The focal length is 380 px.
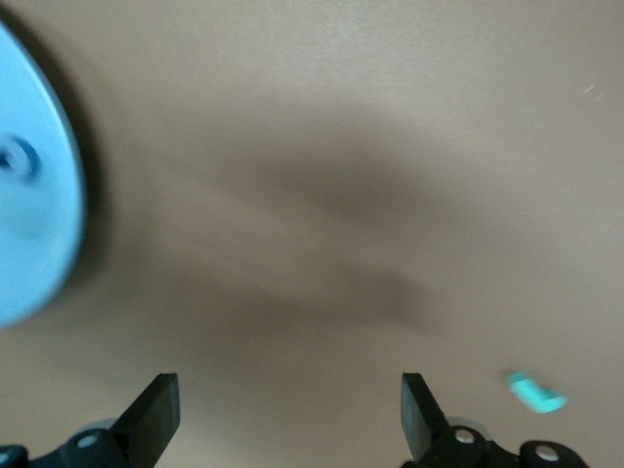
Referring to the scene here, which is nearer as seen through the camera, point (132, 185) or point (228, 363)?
point (132, 185)

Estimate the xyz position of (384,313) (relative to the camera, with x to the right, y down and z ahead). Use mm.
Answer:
(42, 45, 226)

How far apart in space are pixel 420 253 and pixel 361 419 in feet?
0.41

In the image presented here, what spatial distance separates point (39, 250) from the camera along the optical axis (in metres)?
0.21

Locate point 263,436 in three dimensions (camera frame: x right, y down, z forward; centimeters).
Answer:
(-3.6, 14.0, 26.5)

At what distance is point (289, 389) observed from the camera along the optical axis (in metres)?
0.25

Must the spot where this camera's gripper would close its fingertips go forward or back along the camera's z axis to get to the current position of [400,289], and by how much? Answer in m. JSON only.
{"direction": "forward", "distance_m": 0.056}

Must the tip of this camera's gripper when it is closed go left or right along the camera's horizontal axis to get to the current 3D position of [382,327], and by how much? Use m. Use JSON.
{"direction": "right", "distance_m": 0.051}

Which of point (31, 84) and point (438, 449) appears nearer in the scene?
point (438, 449)

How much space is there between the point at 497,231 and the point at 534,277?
3.6 cm

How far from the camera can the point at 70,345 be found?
251 mm

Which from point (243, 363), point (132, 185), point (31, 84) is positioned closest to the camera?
point (31, 84)

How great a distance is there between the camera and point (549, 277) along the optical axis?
0.691 ft

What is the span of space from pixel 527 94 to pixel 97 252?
0.25 metres

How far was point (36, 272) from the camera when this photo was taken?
0.21m

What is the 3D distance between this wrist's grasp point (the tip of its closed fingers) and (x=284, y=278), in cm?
7.1

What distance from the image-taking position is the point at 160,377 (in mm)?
142

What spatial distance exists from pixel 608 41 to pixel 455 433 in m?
0.18

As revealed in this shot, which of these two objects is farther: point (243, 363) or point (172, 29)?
point (243, 363)

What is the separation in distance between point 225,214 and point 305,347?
9.7 cm

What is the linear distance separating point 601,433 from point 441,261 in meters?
0.16

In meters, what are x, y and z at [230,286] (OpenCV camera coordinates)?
(-0.051, 0.029, 0.228)

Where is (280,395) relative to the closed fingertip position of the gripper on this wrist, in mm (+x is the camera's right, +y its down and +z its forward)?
(-13, 43, 88)

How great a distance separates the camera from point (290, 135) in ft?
0.64

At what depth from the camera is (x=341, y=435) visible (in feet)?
0.85

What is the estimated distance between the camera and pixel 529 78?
0.18 meters

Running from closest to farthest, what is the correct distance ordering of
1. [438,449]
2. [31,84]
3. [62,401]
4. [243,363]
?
[438,449], [31,84], [243,363], [62,401]
